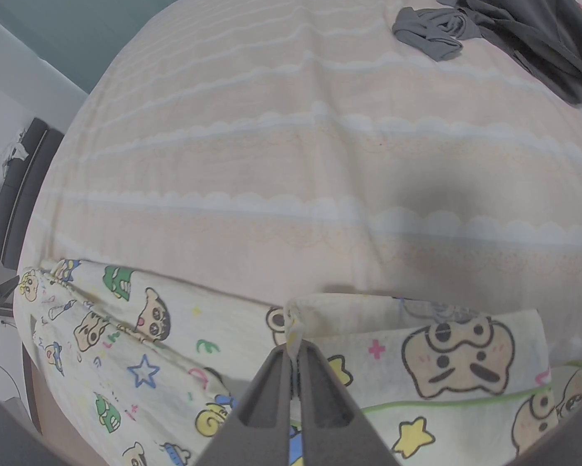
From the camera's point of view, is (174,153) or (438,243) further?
(174,153)

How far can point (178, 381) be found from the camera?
0.112m

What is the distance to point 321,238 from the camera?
0.430 ft

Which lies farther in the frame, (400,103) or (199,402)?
(400,103)

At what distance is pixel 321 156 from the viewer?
146mm

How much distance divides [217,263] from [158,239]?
0.072 metres

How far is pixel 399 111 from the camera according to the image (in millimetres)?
140

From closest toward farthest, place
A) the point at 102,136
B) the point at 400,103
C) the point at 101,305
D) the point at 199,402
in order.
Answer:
the point at 199,402 < the point at 400,103 < the point at 101,305 < the point at 102,136

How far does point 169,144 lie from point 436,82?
0.268 metres

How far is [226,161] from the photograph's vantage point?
0.568 ft

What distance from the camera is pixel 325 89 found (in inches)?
6.46

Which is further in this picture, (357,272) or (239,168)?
(239,168)

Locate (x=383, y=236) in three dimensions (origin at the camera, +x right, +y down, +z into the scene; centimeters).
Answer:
(5.4, 0.2, 12.1)

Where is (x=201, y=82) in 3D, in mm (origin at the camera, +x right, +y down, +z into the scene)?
(-116, -195, 231)

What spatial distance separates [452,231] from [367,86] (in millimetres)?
132

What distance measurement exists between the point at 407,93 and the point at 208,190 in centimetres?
18.1

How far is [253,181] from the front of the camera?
0.159m

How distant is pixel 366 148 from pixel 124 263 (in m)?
0.242

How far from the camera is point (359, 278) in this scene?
0.118m

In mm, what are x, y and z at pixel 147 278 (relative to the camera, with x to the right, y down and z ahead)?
(-119, 37, 155)

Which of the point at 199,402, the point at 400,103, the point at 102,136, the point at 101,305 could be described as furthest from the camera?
the point at 102,136

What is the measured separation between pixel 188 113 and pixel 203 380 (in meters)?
0.261

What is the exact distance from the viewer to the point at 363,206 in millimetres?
129
